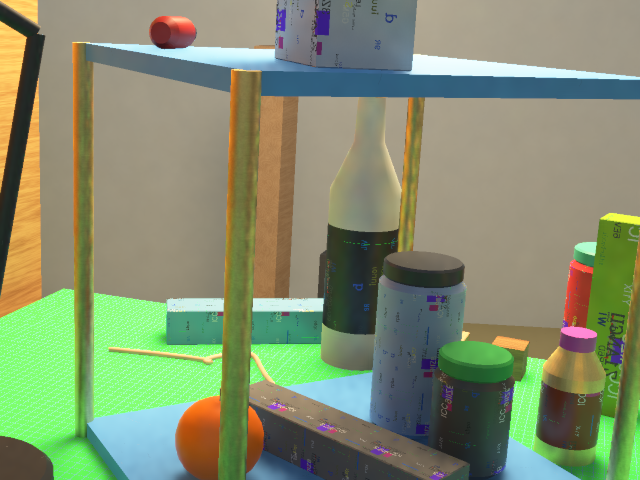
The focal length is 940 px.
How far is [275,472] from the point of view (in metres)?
0.730

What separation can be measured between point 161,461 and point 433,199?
11.351 feet

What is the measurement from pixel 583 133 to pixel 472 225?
0.616m

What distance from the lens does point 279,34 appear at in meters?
0.624

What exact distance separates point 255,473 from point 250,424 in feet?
0.179

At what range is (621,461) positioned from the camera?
0.701 meters

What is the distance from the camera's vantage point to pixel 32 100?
650mm

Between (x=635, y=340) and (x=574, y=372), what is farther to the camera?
(x=574, y=372)

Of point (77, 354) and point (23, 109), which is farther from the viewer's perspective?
point (77, 354)

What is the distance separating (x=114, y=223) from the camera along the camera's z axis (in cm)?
416.8

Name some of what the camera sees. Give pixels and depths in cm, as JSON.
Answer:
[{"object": "plug", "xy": [172, 32], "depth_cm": 68.3}, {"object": "bottle", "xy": [570, 400], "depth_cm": 78.5}]

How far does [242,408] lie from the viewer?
1.709 ft

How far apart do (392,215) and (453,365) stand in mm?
274

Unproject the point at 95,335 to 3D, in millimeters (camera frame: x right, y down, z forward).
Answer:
(-251, 107, 1051)

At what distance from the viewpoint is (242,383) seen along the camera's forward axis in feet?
1.697

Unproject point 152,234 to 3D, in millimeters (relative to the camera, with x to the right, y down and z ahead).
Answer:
(-745, -24, 4177)

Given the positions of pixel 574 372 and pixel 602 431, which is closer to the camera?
pixel 574 372

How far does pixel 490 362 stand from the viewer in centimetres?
71.7
